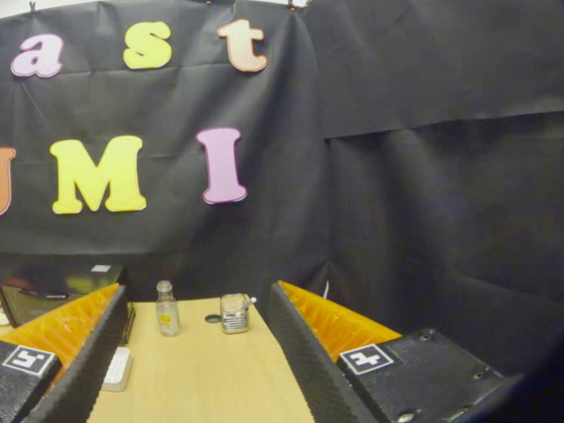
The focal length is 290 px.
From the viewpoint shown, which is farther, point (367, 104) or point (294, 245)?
point (294, 245)

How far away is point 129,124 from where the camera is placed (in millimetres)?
869

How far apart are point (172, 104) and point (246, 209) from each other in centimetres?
52.0

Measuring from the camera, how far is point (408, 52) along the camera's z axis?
67.6cm

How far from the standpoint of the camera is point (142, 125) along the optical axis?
888 millimetres

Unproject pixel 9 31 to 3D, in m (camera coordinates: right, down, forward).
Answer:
(-1.054, -0.848, 0.527)

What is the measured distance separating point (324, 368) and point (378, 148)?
91.4 cm

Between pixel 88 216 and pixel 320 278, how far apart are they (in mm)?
982

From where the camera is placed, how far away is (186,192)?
966 millimetres

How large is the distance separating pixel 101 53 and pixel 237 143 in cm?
67.8

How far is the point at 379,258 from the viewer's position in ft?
3.085

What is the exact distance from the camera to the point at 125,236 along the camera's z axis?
0.907 m

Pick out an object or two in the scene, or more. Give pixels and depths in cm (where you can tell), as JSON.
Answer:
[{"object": "yellowish label", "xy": [167, 310], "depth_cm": 66.6}, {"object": "short glass jar", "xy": [233, 313]}]

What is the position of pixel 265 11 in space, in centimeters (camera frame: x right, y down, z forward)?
(0.9, -101.4, 101.2)

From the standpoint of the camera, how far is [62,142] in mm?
766

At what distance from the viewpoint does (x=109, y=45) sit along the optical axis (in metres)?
0.772

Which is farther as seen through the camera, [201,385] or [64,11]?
[64,11]
